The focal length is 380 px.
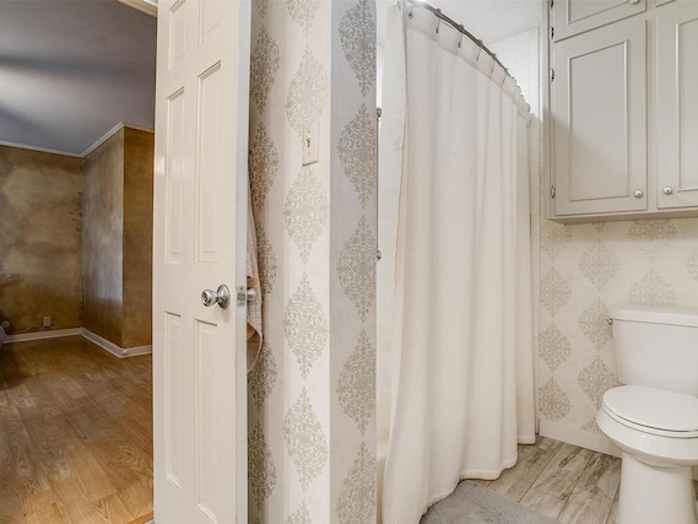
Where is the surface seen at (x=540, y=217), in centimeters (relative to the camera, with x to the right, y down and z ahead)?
(114, -26, 220)

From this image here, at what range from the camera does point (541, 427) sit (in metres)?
2.18

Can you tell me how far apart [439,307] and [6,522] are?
1.93 metres

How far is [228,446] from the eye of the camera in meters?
1.03

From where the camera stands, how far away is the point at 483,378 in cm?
176

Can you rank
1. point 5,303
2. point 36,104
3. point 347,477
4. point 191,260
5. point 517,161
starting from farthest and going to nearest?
point 5,303 > point 36,104 > point 517,161 > point 191,260 > point 347,477

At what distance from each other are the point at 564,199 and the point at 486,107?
0.60m

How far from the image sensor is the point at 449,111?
1.56 meters

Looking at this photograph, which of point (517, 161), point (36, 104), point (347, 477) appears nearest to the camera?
point (347, 477)

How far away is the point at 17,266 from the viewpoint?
15.5 ft

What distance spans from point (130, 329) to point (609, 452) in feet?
14.2

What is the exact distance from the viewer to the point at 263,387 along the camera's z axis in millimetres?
1201

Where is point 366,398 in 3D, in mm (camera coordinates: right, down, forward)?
(51, 398, 1096)

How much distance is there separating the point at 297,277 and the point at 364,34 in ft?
2.41

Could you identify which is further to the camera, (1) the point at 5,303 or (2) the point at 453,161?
(1) the point at 5,303

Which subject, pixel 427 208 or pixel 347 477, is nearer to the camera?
pixel 347 477

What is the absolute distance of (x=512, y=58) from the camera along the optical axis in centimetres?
229

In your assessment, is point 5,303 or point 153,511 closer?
point 153,511

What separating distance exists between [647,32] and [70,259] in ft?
20.3

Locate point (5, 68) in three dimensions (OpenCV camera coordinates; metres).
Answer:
(-2.54, -1.44, 2.87)

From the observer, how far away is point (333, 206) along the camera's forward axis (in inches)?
38.8

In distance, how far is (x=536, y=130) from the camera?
7.28 feet

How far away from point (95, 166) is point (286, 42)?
4.80 metres
